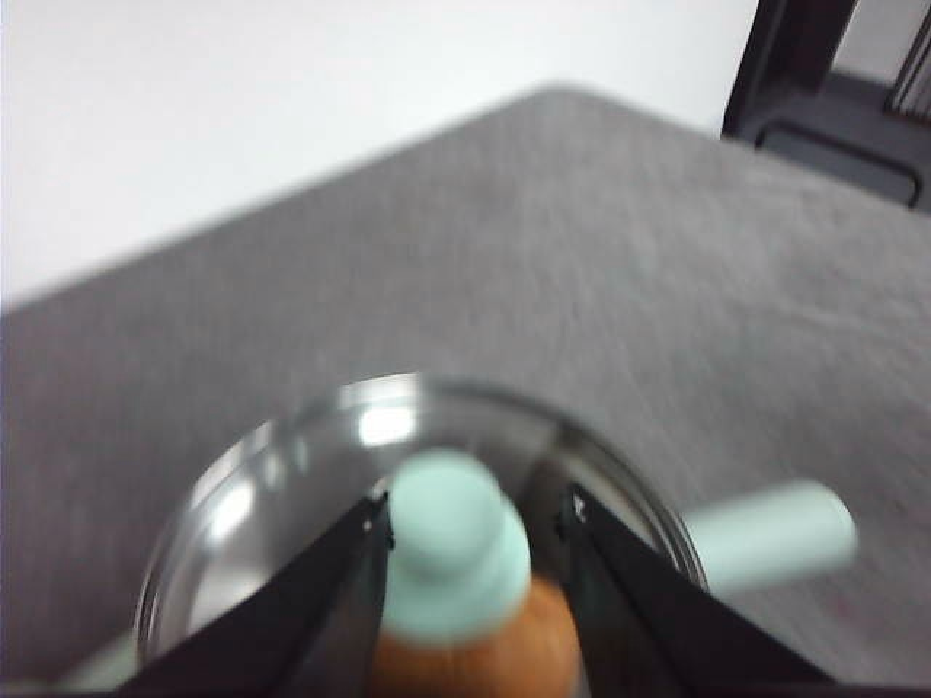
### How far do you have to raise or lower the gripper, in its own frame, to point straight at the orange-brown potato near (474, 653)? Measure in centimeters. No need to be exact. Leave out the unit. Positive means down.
7

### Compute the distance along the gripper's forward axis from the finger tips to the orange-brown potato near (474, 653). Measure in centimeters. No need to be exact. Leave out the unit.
3

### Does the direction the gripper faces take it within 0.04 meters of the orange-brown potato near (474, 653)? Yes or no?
No.

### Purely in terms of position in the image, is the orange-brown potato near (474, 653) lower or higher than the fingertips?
Lower.

